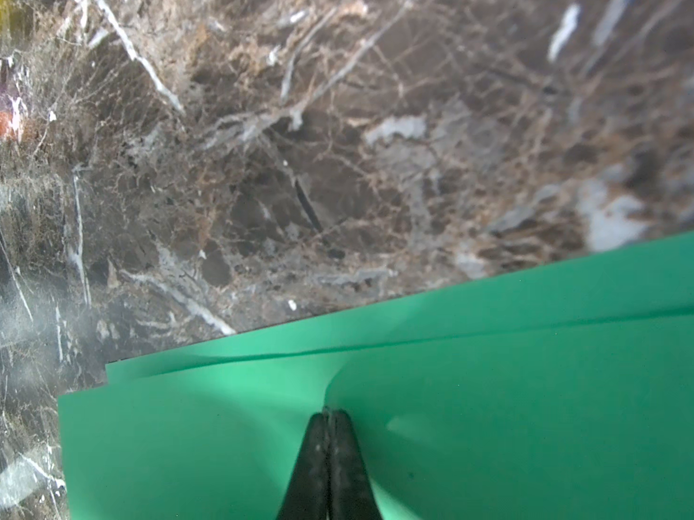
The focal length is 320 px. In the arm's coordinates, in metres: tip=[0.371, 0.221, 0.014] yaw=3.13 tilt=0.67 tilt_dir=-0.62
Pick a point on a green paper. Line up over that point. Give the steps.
Green paper: pixel (572, 286)
Where the gripper would land: (334, 417)
Offset right in the picture ≈ 0.055 m
Offset up in the picture ≈ 0.046 m
Picture right, in the arm's axes = (cos(yaw), sin(yaw)) = (cos(3.13), sin(3.13)) = (-1.000, 0.012)
Picture up, in the arm's axes = (-sin(yaw), cos(yaw)) = (-0.012, -1.000)
Move = offset right · picture right + offset up · picture up = 0.055 · (-1.000, 0.012) + 0.046 · (-0.012, -1.000) = (-0.056, -0.045) m
New position = tip + move = (0.371, 0.221) + (-0.056, -0.045) = (0.315, 0.176) m
Distance to move = √((-0.056)² + (-0.045)²) = 0.072 m
Lined up already (within 0.02 m)? 0.072 ≥ 0.02, so no
